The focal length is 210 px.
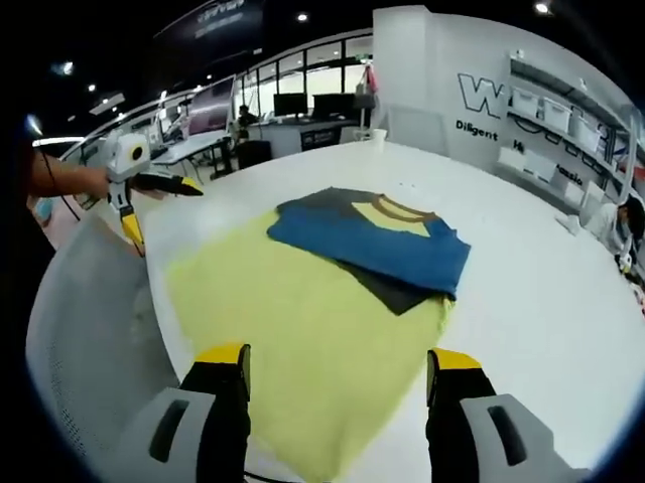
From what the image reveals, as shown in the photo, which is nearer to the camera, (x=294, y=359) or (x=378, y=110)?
(x=294, y=359)

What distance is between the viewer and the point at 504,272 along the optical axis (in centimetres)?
27.2

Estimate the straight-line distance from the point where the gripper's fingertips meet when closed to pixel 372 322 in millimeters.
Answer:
98

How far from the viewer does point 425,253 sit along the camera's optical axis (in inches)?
11.72

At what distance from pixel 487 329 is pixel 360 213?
0.950 feet

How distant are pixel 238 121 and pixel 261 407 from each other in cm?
540.2

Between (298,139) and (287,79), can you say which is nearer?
(298,139)

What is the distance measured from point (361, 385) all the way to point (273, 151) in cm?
271.3

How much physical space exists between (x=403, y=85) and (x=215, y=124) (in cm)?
234.9

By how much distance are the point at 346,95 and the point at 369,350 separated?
3.813 meters

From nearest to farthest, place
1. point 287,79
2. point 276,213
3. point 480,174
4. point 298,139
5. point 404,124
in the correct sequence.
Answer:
1. point 276,213
2. point 480,174
3. point 404,124
4. point 298,139
5. point 287,79

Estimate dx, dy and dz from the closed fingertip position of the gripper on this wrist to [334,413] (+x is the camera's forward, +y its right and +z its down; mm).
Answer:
(16, -11, 82)

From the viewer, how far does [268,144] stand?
2.346 m

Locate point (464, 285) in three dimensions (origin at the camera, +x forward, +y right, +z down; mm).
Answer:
(255, 181, 47)

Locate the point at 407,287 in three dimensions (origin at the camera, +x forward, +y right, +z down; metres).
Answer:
(0.251, 0.091, 0.044)

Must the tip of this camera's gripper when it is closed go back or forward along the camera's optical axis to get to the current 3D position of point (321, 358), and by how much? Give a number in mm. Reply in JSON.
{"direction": "forward", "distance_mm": 58}

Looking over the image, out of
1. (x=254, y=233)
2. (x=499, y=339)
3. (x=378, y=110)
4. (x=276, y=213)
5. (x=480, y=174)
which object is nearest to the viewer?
(x=499, y=339)

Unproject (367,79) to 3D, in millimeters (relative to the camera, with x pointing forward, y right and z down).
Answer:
(1971, 407, -2112)

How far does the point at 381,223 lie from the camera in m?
0.366

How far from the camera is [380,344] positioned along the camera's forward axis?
0.197m

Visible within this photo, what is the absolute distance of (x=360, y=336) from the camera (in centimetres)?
20.5

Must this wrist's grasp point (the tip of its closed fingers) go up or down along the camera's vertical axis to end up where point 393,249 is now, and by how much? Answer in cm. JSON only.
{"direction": "up", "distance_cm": 5.9}

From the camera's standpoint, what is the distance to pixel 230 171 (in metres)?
0.857

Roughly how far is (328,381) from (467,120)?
276.6cm

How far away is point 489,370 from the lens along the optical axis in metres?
0.157

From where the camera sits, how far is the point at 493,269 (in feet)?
0.912

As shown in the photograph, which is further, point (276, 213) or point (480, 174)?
point (480, 174)
